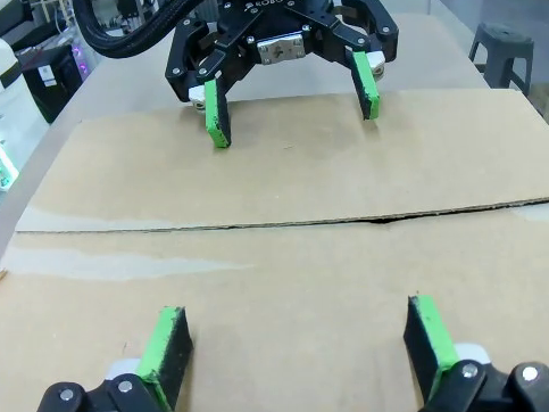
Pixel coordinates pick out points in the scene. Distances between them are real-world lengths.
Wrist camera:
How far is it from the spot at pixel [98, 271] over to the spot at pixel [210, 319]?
approximately 0.073 meters

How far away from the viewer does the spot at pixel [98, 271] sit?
approximately 0.189 meters

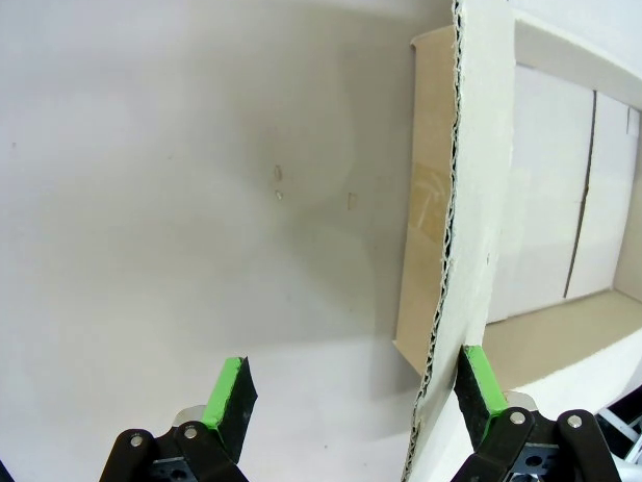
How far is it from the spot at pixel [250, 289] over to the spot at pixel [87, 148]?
approximately 0.149 meters

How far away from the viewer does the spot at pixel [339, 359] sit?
approximately 0.307 meters

